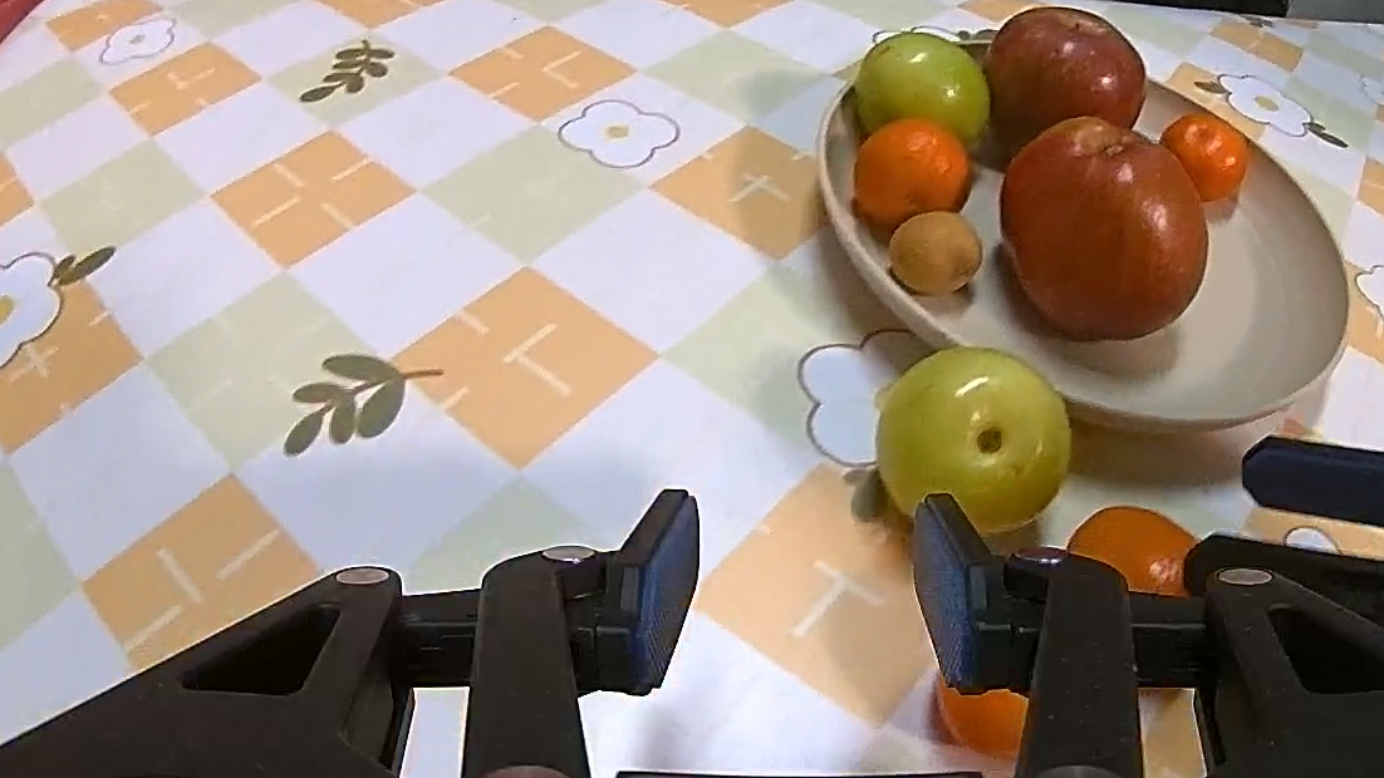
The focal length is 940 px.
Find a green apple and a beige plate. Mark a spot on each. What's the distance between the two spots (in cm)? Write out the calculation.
Green apple: pixel (977, 427), depth ≈ 21.0 cm
Beige plate: pixel (1262, 324), depth ≈ 30.5 cm
Gap in the image plane ≈ 12.5 cm
Depth gap = 30.5 - 21.0 = 9.5 cm
Straight-line distance = √(gap in the image plane² + depth gap²) = √(12.5² + 9.5²) = 15.7 cm
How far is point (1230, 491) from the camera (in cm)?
25.6
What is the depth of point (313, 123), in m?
0.318
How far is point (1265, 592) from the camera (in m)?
0.093
